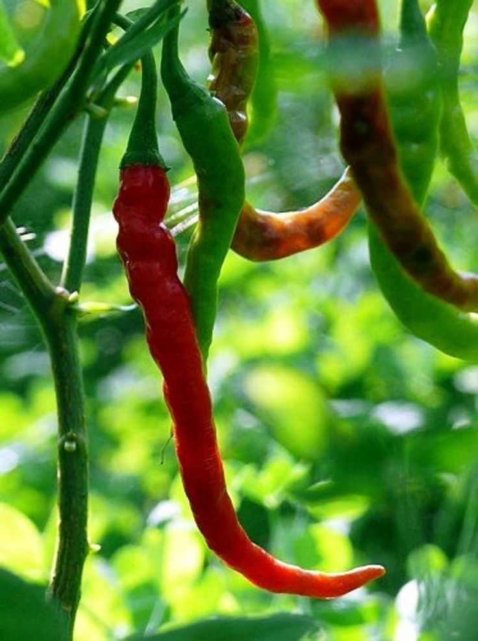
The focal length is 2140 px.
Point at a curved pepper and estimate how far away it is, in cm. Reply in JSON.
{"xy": [191, 381], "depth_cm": 53.9}
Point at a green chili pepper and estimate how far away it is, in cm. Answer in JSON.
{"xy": [210, 183], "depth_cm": 52.9}
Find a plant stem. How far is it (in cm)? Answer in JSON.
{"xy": [69, 464], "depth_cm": 57.0}
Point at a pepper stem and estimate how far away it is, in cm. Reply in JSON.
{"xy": [143, 114], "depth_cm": 54.8}
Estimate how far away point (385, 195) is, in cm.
49.1
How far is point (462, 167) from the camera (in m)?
0.58
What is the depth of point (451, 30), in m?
0.56
